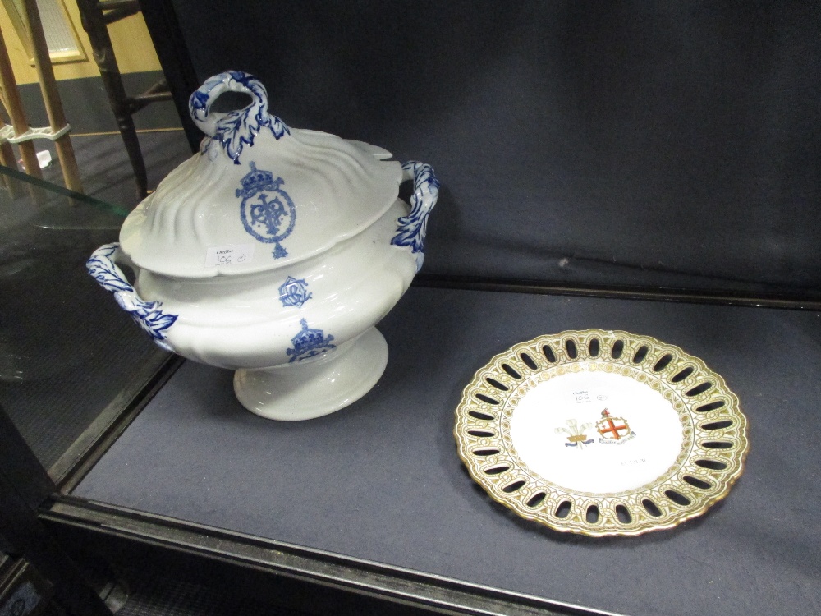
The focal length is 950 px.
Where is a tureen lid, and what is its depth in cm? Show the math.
Location: (258, 191)
Opposite edges: (122, 226), (396, 162)
Size in pixels = √((396 − 122)² + (226 − 162)²) = 281 px
Physical size ≈ 23.0 cm
Distance from the camera = focal length × physical size / size in pixels = 950 × 23.0 / 281 = 77.8 cm
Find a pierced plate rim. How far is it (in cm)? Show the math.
Location: (606, 503)
Opposite edges: (456, 422), (749, 447)
Size in pixels = √((749 − 456)² + (447 − 422)²) = 294 px
Physical size ≈ 25.2 cm
Distance from the camera = focal length × physical size / size in pixels = 950 × 25.2 / 294 = 81.4 cm
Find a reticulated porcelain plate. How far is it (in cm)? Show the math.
Location: (602, 433)
Opposite edges: (456, 420), (747, 445)
Size in pixels = √((747 − 456)² + (445 − 420)²) = 292 px
Physical size ≈ 25.4 cm
Distance from the camera = focal length × physical size / size in pixels = 950 × 25.4 / 292 = 82.6 cm
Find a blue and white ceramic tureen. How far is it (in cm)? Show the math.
Location: (272, 256)
Opposite edges: (189, 103), (381, 374)
Size in pixels = √((381 − 189)² + (374 − 103)²) = 332 px
Physical size ≈ 27.4 cm
Distance from the camera = focal length × physical size / size in pixels = 950 × 27.4 / 332 = 78.4 cm
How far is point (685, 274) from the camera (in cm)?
97.9
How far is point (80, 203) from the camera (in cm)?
96.2
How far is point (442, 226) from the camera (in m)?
1.03
